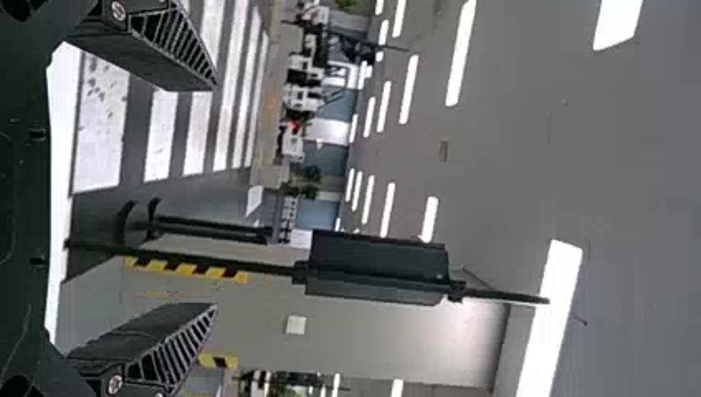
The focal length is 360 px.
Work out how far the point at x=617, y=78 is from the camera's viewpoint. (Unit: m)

About 1.902 meters

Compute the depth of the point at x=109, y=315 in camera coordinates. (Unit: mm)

About 2131 millimeters

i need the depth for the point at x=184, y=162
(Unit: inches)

About 115.3 inches

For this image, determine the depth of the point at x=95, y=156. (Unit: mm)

About 1757 millimeters

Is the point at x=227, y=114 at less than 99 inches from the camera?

Nope

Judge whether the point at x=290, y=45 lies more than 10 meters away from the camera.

Nope

